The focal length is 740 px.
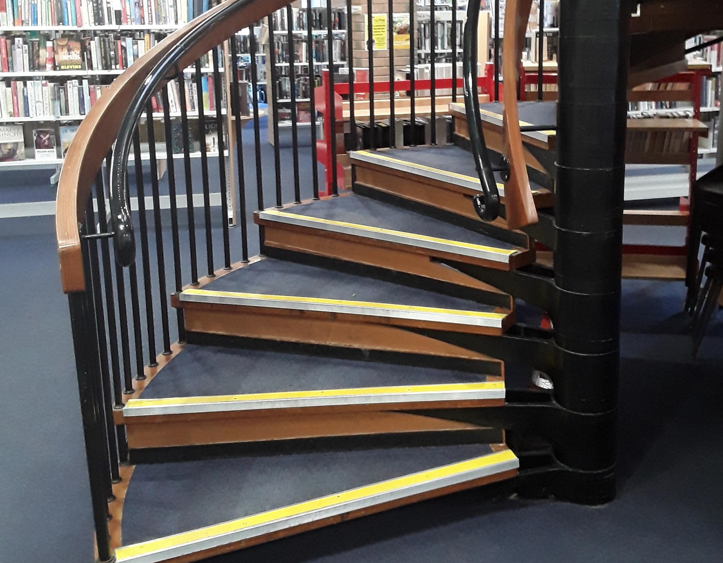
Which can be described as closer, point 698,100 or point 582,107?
point 582,107

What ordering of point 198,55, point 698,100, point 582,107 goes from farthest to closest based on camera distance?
point 698,100, point 198,55, point 582,107

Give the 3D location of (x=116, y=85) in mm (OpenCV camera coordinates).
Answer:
(-657, -524, 1984)

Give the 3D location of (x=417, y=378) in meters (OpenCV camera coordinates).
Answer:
(0.17, 0.29, 2.22)

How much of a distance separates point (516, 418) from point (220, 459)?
34.4 inches

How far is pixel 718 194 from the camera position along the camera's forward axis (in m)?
2.99

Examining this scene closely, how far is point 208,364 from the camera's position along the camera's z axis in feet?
7.66

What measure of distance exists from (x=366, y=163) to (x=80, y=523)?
1.62 metres

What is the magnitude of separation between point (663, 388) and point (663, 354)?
336 mm

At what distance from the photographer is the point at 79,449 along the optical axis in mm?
2567

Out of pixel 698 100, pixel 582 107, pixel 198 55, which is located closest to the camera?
pixel 582 107

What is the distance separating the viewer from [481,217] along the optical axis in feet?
6.54

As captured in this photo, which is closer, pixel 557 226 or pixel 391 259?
pixel 557 226

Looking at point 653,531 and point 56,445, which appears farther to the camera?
point 56,445

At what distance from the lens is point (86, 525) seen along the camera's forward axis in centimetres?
215

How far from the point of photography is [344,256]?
8.61ft

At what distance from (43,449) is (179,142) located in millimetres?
3822

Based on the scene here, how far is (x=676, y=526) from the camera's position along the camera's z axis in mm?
2097

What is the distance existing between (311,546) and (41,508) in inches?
33.5

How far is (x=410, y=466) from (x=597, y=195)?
35.7 inches

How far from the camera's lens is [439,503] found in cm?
223

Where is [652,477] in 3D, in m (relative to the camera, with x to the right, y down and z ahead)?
(0.92, 0.62, 2.34)

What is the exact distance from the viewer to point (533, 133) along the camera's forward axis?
2.52 m
